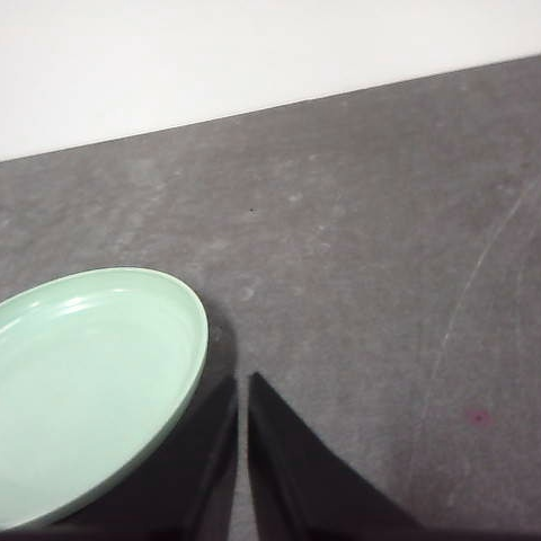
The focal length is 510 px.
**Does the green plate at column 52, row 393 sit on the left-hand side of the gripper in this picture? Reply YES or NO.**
YES

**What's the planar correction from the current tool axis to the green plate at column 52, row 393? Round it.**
left 12 centimeters and down 11 centimeters

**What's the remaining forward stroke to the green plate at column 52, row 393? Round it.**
16 centimeters

